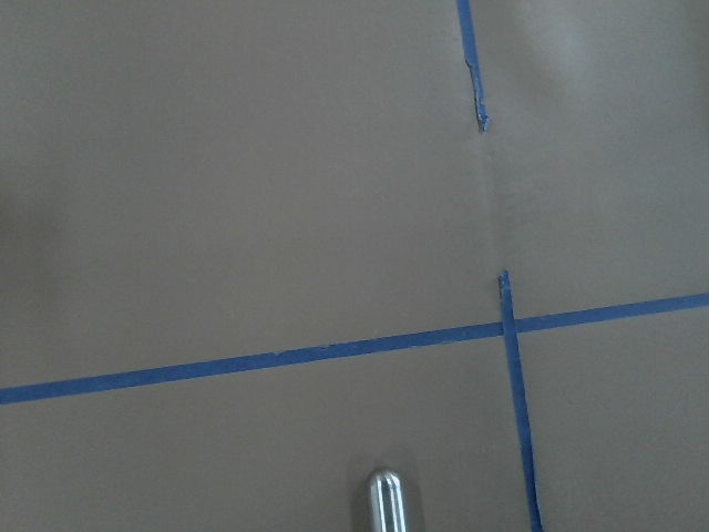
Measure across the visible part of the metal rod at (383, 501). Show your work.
Actual size ≈ 2.2 cm
Edges: (370, 502), (403, 500)
Size in pixels = √((403 − 370)² + (502 − 500)²) = 33 px
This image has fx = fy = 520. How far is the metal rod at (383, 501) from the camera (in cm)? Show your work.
Distance = focal length × actual size / size in pixels = 520 × 2.2 / 33 = 34.7 cm
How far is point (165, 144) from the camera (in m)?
0.354
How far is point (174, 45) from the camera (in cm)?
36.2
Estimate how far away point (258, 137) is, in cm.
36.3
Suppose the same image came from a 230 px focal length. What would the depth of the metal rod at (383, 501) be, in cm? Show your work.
Distance = focal length × actual size / size in pixels = 230 × 2.2 / 33 = 15.3 cm
